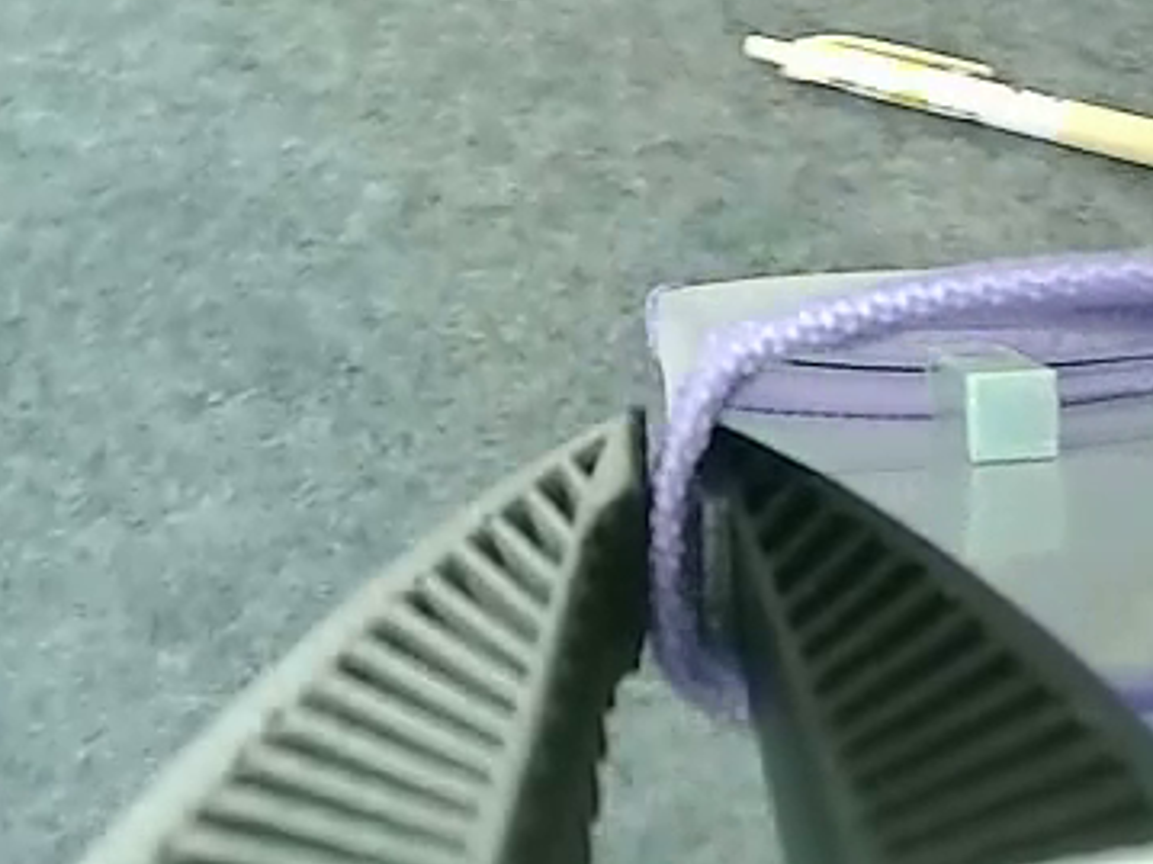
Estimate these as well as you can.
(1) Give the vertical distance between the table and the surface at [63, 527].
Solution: 0 centimeters
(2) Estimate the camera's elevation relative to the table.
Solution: 30 centimeters
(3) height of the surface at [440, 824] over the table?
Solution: 21 centimeters
